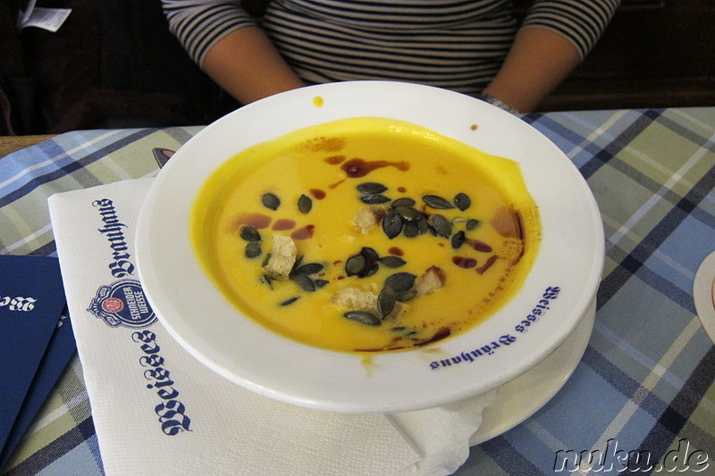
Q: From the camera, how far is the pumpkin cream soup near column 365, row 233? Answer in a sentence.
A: The pumpkin cream soup near column 365, row 233 is at a depth of 38.2 cm.
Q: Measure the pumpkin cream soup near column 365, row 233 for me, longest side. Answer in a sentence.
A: In the real world, the longest dimension of the pumpkin cream soup near column 365, row 233 is about 17.5 cm.
